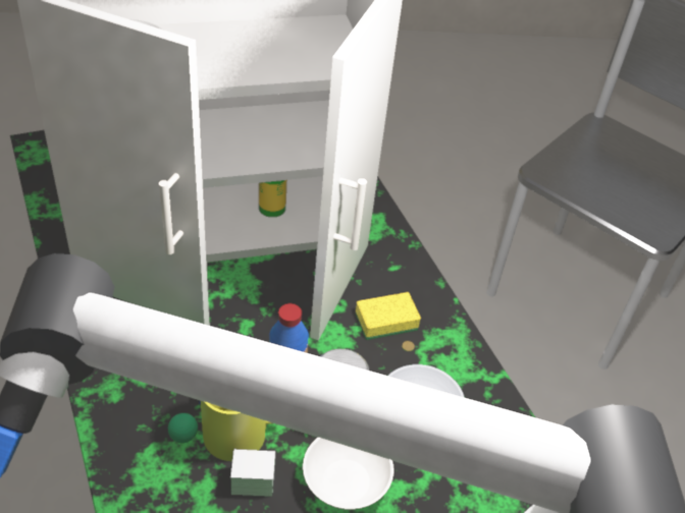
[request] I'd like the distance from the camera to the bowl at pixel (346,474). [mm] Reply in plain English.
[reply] In this image, the depth of the bowl at pixel (346,474) is roughly 1141 millimeters.
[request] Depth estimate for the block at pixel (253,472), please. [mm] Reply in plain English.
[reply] Looking through the camera, the block at pixel (253,472) is about 1088 millimeters away.
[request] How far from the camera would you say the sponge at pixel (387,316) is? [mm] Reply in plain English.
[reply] The depth of the sponge at pixel (387,316) is 1311 millimeters.
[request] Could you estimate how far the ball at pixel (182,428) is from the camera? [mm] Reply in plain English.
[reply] From where the picture was taken, the ball at pixel (182,428) is about 1135 millimeters away.
